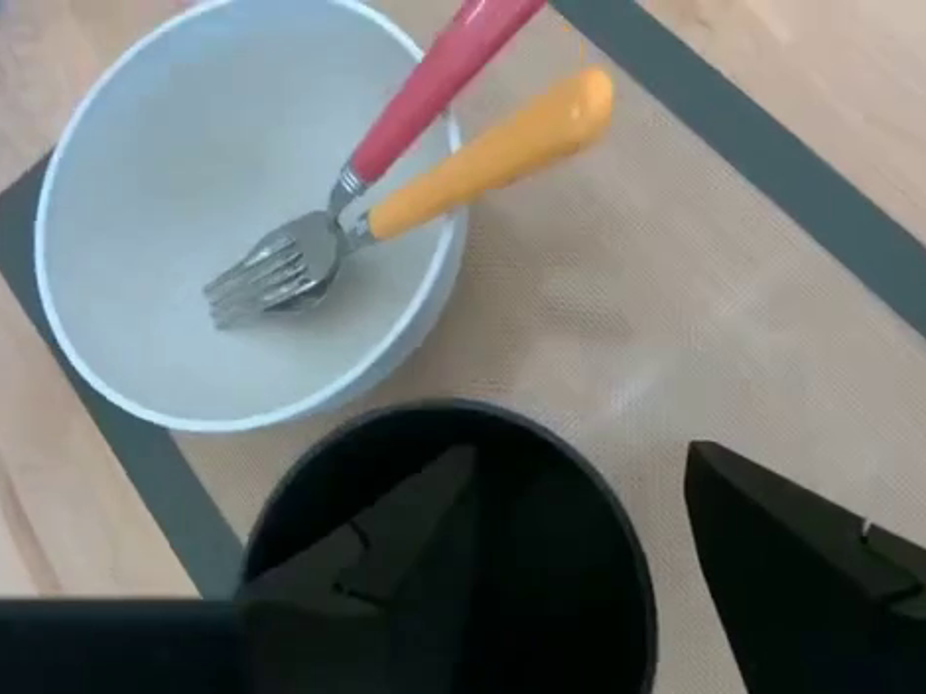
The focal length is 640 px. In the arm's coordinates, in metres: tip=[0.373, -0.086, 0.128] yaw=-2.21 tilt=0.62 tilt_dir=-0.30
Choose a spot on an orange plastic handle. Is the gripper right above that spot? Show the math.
Orange plastic handle: at (487, 144)
Where the gripper would land: (631, 486)
Offset right in the image ≈ -0.027 m
Offset up in the image ≈ 0.081 m
Image right, in the arm's axes = (cos(yaw), sin(yaw)) = (cos(-2.21), sin(-2.21)) = (-0.597, -0.803)
Image up, in the arm's axes = (-sin(yaw), cos(yaw)) = (0.803, -0.597)
Move = offset right · image right + offset up · image up = -0.027 · (-0.597, -0.803) + 0.081 · (0.803, -0.597) = (0.081, -0.027) m
Target = tip + move = (0.373, -0.086) + (0.081, -0.027) = (0.454, -0.113) m
Length of the move = √(0.081² + (-0.027)²) = 0.085 m
Lined up (within 0.02 m)? 0.085 ≥ 0.02, so no
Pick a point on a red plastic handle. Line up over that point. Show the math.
Red plastic handle: at (422, 87)
Where the gripper would land: (631, 486)
Offset right in the image ≈ -0.051 m
Offset up in the image ≈ 0.110 m
Image right, in the arm's axes = (cos(yaw), sin(yaw)) = (cos(-2.21), sin(-2.21)) = (-0.597, -0.803)
Image up, in the arm's axes = (-sin(yaw), cos(yaw)) = (0.803, -0.597)
Move = offset right · image right + offset up · image up = -0.051 · (-0.597, -0.803) + 0.110 · (0.803, -0.597) = (0.119, -0.025) m
Target = tip + move = (0.373, -0.086) + (0.119, -0.025) = (0.492, -0.111) m
Length of the move = √(0.119² + (-0.025)²) = 0.122 m
Lined up already (within 0.02 m)? 0.122 ≥ 0.02, so no
